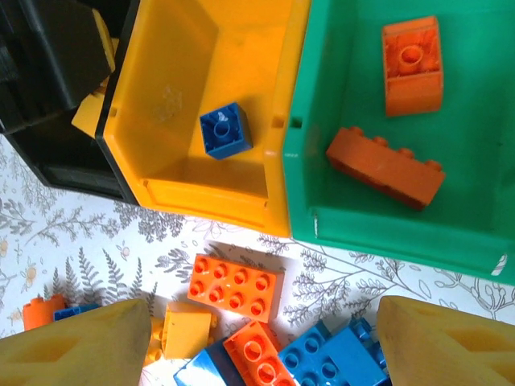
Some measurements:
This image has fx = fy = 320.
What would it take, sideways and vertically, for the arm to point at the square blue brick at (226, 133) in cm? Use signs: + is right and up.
-2.4, 1.4

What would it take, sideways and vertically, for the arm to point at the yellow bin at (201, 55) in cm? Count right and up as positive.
-4.8, 6.5

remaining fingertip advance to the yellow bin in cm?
21.5

